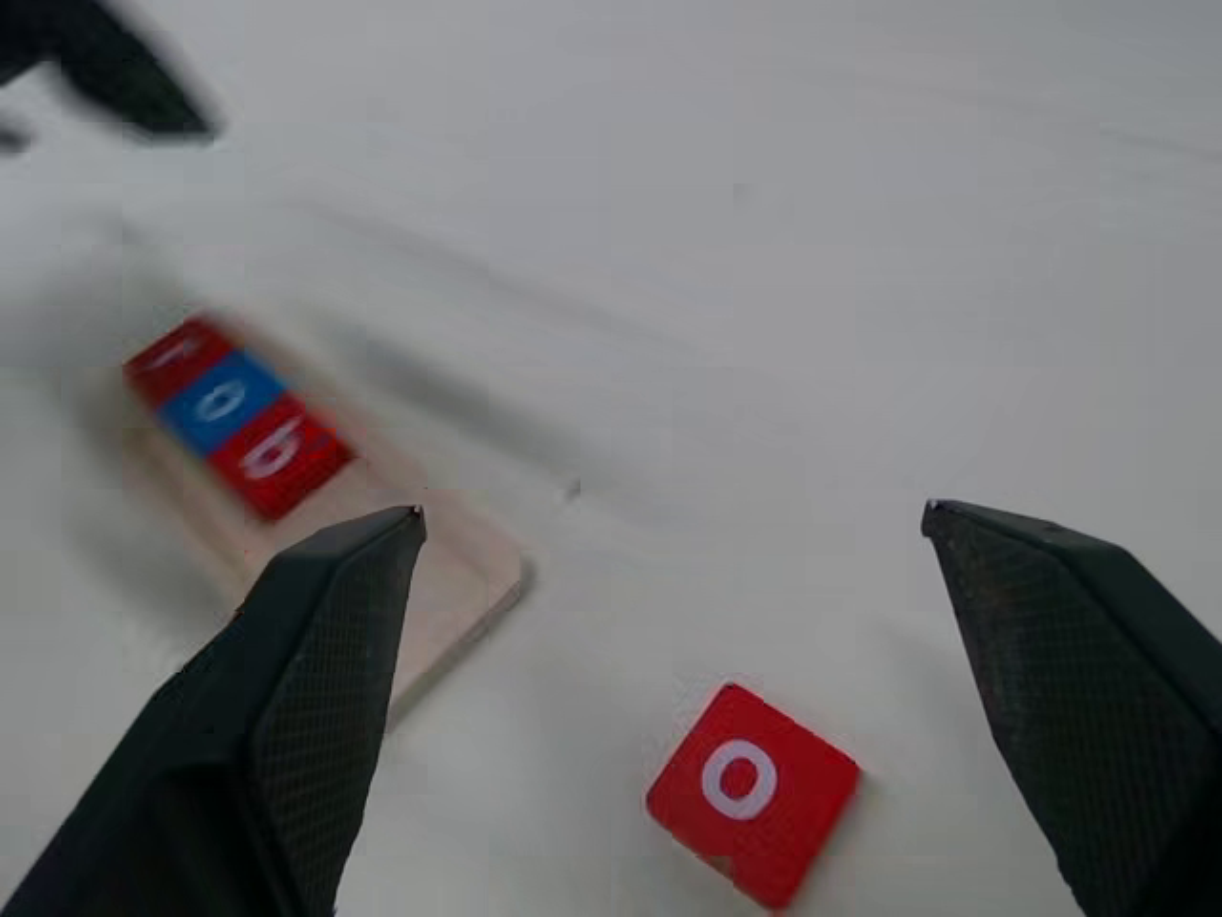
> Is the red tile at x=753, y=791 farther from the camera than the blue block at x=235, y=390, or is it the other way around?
The blue block is more distant.
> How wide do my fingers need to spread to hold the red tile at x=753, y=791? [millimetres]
Something like 33 mm.
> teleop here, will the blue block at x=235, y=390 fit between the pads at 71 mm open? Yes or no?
yes
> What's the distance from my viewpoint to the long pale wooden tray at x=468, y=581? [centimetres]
20.5 cm or so.
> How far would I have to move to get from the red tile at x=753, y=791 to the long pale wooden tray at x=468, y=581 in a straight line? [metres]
They're about 0.092 m apart.
